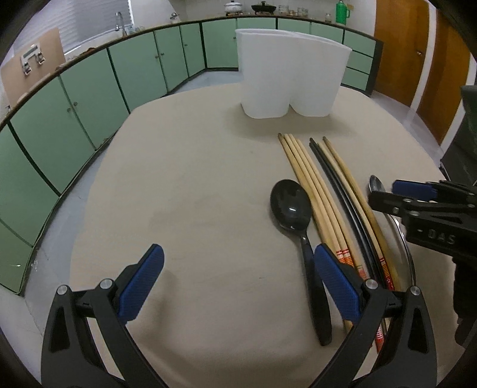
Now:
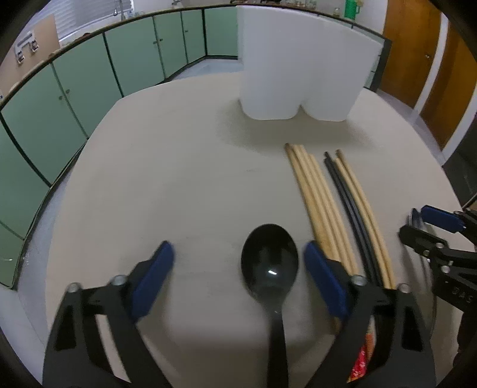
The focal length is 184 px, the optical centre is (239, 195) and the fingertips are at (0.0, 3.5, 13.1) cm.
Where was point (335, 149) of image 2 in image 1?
[321, 136]
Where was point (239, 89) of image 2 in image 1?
[241, 95]
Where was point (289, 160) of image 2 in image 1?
[282, 145]
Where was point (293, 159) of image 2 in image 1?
[284, 144]
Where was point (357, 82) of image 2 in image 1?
[334, 82]
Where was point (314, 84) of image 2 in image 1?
[299, 87]
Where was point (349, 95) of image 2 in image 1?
[329, 94]
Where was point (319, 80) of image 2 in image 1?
[302, 83]
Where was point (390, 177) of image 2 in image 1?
[369, 156]
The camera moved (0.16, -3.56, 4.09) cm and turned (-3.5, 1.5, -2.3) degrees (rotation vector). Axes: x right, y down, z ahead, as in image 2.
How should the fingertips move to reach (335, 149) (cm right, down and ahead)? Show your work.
In image 1: (321, 136)
Lens distortion: noticeable, but triangulation still works here
With the camera's turn undone = (321, 136) rotated by (3.5, -1.5, 2.3) degrees = (319, 127)
Parallax in y = 127 - 149 = -22 px
Pixels from centre = 127 - 195 = -68 px
Depth = (focal length × move down - pixels from centre × move ahead) / parallax = (184 × (-3.56) - (-68) × 4.09) / (-22) = (-655.04 - (-278.12)) / (-22) = -376.92 / (-22) = 17.1 cm
Right of the camera ≈ 10.2 cm
Down from the camera ≈ -4.9 cm
From the fingertips = (right, down, depth) - fingertips = (10.2, -4.9, 17.1) - (0.0, 3.5, 13.1) = (10.2, -8.4, 4.0) cm
Between the fingers? no
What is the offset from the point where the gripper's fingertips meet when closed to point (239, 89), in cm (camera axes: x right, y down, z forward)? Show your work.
In image 1: (241, 95)
Lens distortion: too large to triangulate
Estimated depth ≈ 22.5 cm
Right of the camera ≈ 0.0 cm
Down from the camera ≈ -14.7 cm
From the fingertips = (right, down, depth) - fingertips = (0.0, -14.7, 22.5) - (0.0, 3.5, 13.1) = (0.0, -18.2, 9.4) cm
Between the fingers? no
